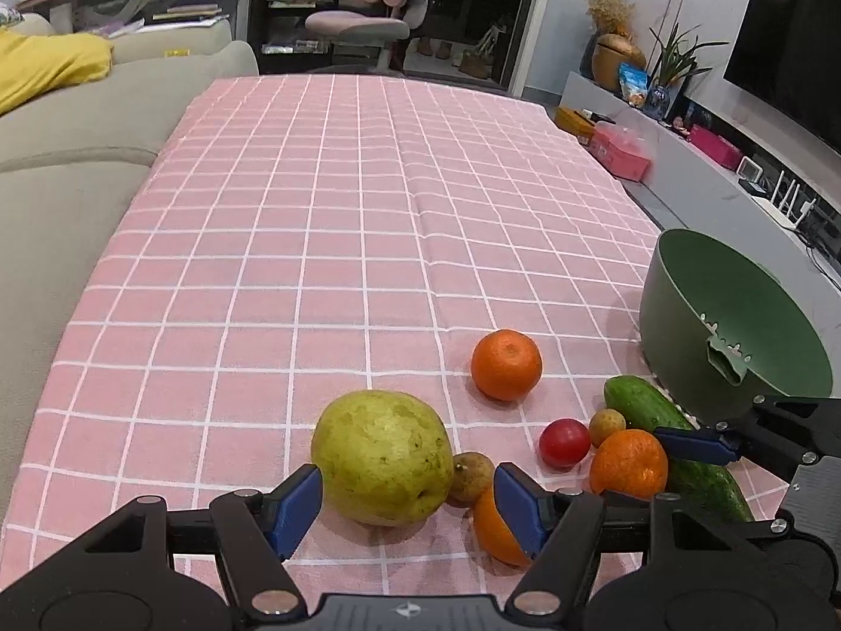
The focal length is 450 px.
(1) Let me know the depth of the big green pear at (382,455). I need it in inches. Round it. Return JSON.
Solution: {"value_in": 7}
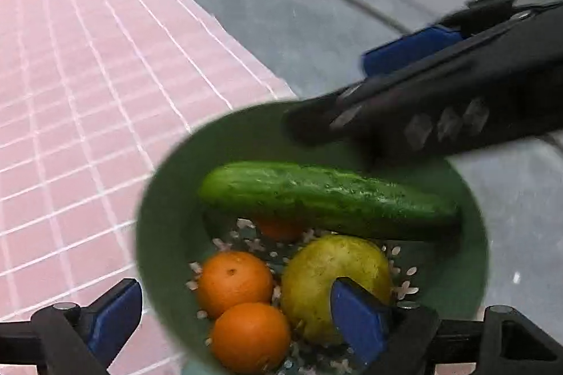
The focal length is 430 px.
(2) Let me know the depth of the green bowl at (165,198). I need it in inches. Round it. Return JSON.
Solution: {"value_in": 10}
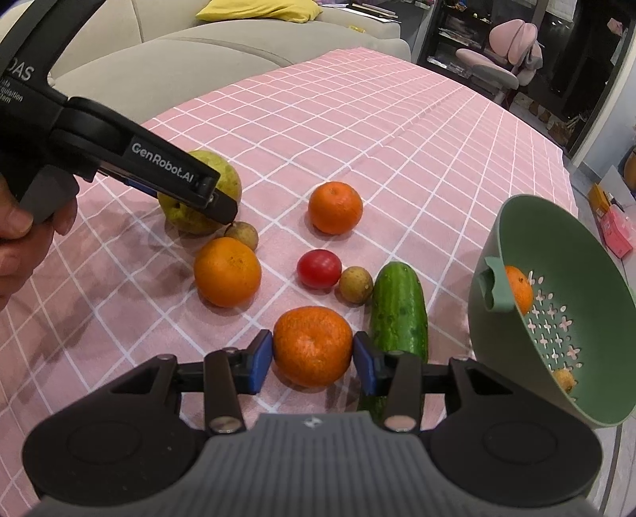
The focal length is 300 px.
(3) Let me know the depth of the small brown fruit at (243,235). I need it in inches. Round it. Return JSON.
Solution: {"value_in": 8}
